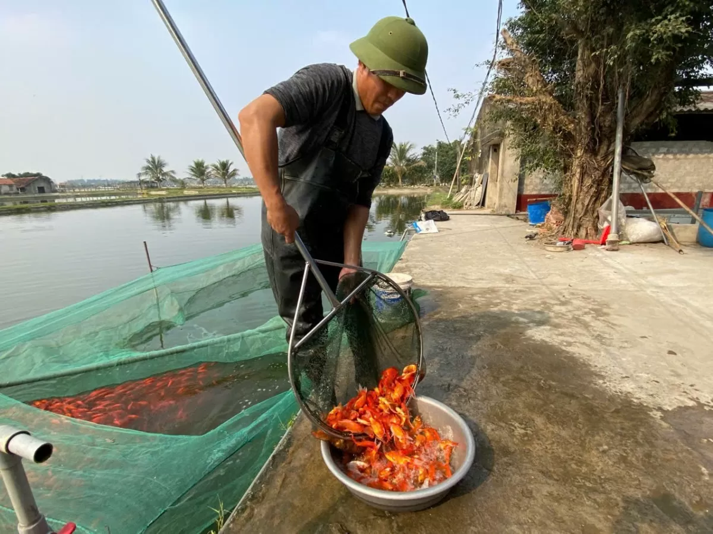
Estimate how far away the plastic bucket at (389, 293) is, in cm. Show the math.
Opposite edges: (374, 289), (411, 289)
Real size ~ 20.5 cm
Size in the image = 411 - 374 = 37 px
Focal length ~ 370 px
Depth = focal length * real size / size in the image = 370 * 20.5 / 37 = 205.0 cm
